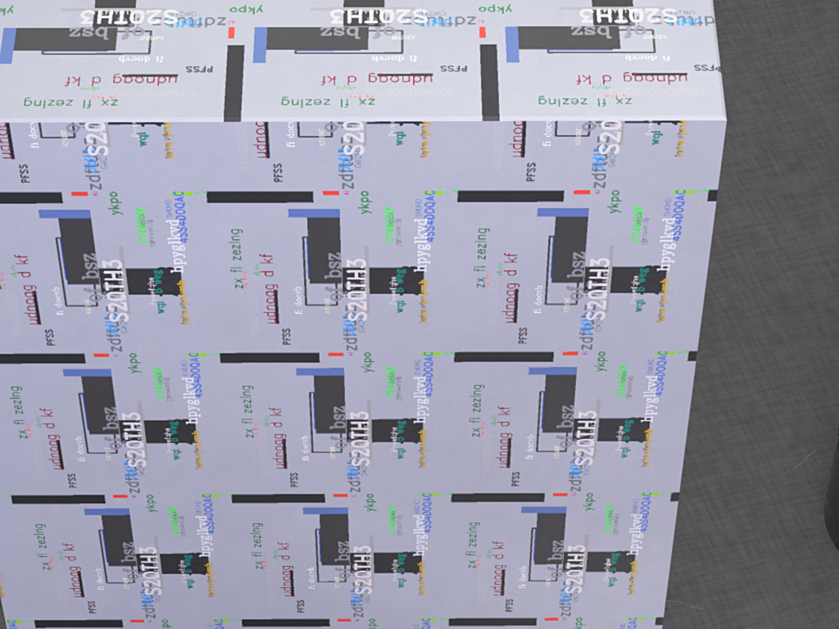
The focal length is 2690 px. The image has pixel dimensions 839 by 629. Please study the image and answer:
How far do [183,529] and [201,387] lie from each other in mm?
65

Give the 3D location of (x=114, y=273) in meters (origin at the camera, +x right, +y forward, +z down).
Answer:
(-0.078, 0.687, -0.010)

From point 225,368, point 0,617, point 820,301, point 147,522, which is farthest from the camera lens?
point 820,301

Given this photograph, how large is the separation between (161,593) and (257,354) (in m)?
0.115

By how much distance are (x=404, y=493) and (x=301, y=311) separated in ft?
0.273

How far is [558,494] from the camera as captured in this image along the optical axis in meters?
0.760

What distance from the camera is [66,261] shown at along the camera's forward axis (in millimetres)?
684

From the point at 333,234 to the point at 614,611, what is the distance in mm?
186

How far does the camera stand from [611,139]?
2.138 feet

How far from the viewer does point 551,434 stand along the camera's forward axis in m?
0.739

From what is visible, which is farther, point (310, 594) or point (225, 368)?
point (310, 594)

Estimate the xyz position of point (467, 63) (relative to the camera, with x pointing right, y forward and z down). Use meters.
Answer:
(0.012, 0.658, -0.062)

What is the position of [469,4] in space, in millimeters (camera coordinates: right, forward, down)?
(13, 672, -78)

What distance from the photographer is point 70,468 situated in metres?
0.749

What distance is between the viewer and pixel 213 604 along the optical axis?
31.50 inches

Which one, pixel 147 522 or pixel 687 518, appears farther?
pixel 687 518

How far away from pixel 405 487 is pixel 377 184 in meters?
0.124

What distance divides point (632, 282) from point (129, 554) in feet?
0.599

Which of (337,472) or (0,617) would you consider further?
(0,617)

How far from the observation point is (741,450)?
0.955 m

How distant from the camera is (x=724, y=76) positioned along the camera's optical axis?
1.080 m

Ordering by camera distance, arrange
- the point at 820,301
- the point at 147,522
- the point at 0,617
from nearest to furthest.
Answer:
the point at 147,522, the point at 0,617, the point at 820,301

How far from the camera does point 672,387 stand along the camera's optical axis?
72.4cm
